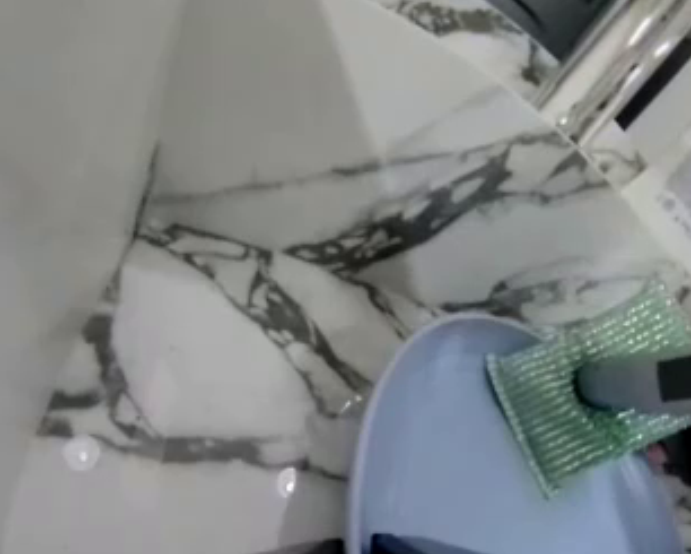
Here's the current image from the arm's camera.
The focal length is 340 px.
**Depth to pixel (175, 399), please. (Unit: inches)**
4.3

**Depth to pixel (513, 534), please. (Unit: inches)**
4.6

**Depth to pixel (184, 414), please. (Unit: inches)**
4.2

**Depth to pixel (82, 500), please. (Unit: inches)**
2.8

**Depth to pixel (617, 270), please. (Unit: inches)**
8.3

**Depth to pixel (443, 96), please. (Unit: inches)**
5.8

